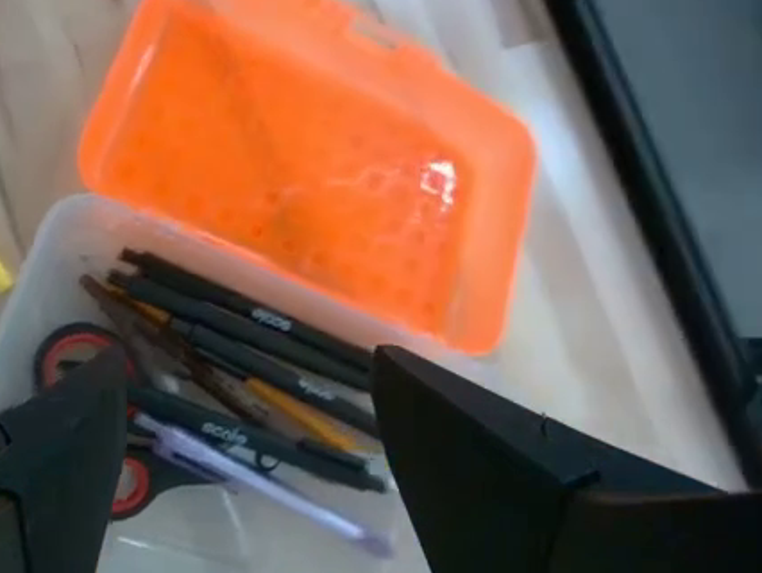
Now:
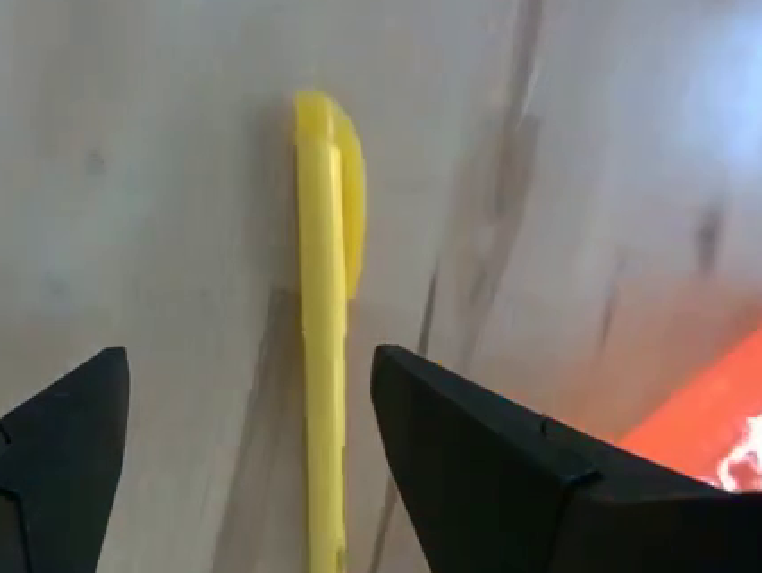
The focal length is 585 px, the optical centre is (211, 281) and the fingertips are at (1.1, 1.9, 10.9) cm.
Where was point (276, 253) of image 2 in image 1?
out of view
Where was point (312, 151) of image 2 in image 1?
out of view
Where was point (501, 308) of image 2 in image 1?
[9, 77]
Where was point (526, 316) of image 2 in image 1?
[27, 74]
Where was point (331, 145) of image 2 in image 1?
out of view
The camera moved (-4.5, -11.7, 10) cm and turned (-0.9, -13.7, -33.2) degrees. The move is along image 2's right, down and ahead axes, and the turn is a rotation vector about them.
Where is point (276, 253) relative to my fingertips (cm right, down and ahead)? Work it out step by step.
In image 1: out of view, so can't triangulate
Depth by eye ≈ 15.0 cm
Right of the camera = (x - centre x) * depth / focal length = (276 - 211) * 15.0 / 585 = 1.7 cm
Down from the camera = (y - centre y) * depth / focal length = (253 - 281) * 15.0 / 585 = -0.7 cm
Offset = (right, down, depth) - fingertips = (1.7, -0.7, 15.0) - (1.1, 1.9, 10.9) = (0.6, -2.6, 4.1) cm
Would closing now pinch that exact spot? no
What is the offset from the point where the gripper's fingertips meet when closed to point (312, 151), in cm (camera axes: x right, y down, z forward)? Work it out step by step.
In image 1: out of view, so can't triangulate
Depth by eye ≈ 14.3 cm
Right of the camera = (x - centre x) * depth / focal length = (312 - 211) * 14.3 / 585 = 2.5 cm
Down from the camera = (y - centre y) * depth / focal length = (151 - 281) * 14.3 / 585 = -3.2 cm
Offset = (right, down, depth) - fingertips = (2.5, -3.2, 14.3) - (1.1, 1.9, 10.9) = (1.4, -5.1, 3.4) cm
Would closing now pinch that exact spot? no
